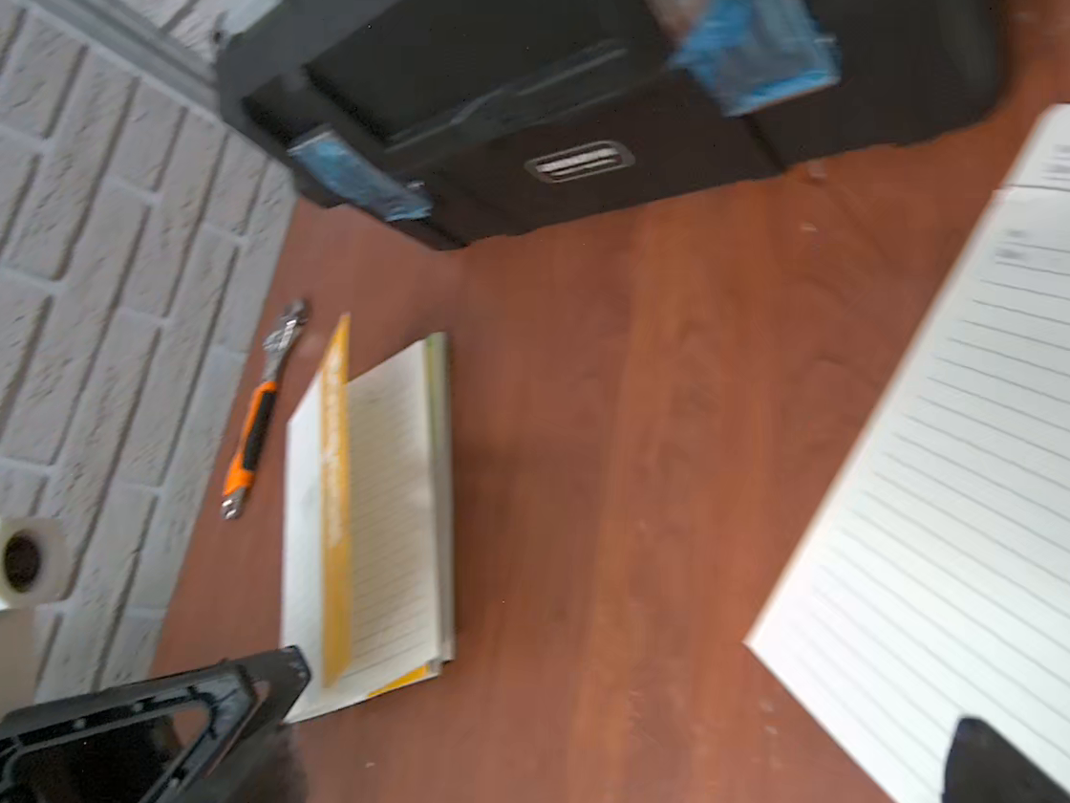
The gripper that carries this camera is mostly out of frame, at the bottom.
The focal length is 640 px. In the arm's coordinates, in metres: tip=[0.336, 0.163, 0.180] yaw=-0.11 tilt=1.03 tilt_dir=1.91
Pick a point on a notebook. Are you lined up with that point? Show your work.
Notebook: at (369, 510)
Going straight down, the gripper lands at: (914, 730)
Gap right in the image ≈ -0.312 m
Gap up in the image ≈ 0.111 m
Image right, in the arm's axes = (cos(yaw), sin(yaw)) = (cos(-0.11), sin(-0.11)) = (0.994, -0.110)
Image up, in the arm's axes = (-sin(yaw), cos(yaw)) = (0.110, 0.994)
Move = gap right * image right + gap up * image up = -0.312 * (0.994, -0.110) + 0.111 * (0.110, 0.994) = (-0.298, 0.145) m
Goal = tip + move = (0.336, 0.163) + (-0.298, 0.145) = (0.038, 0.308) m
Distance to move = sqrt((-0.298)^2 + 0.145^2) = 0.331 m
Lined up (within 0.02 m)? 0.331 >= 0.02, so no
